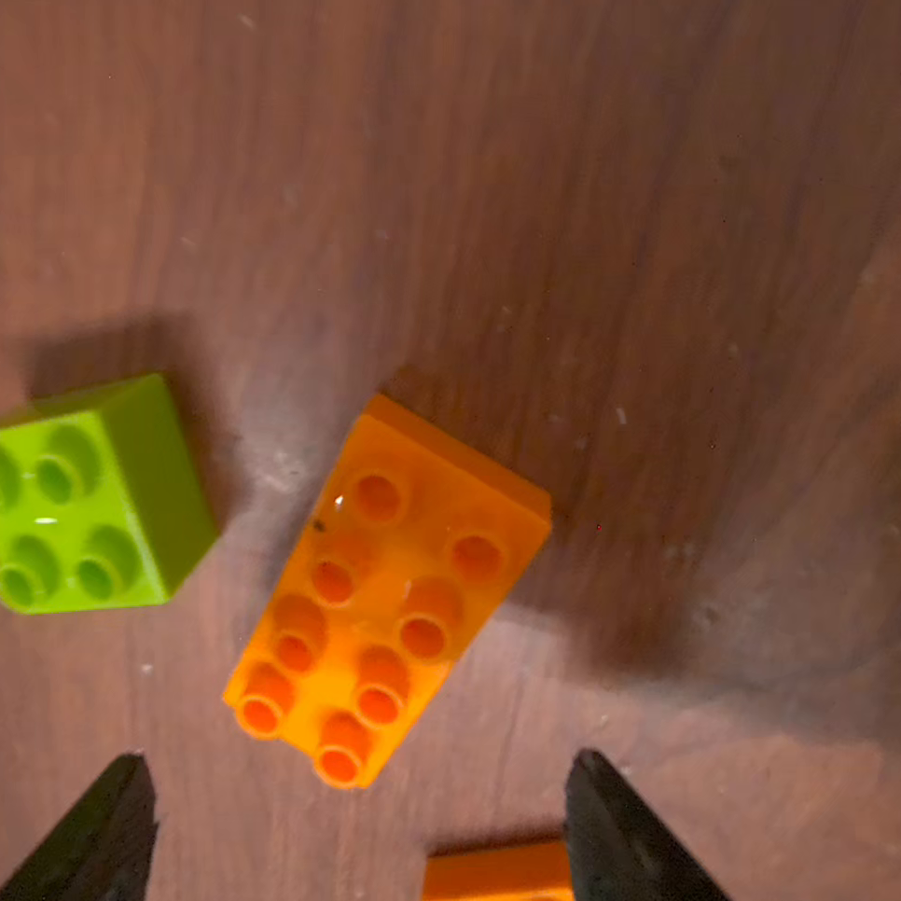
The long orange brick @ (391, 595) is fixed in place; which horizontal direction should the short lime-green brick @ (78, 495) be shifted to reach it? right
Can you tell me if the long orange brick @ (391, 595) is narrow enough for a gripper that opens to 50 millimetres? Yes.
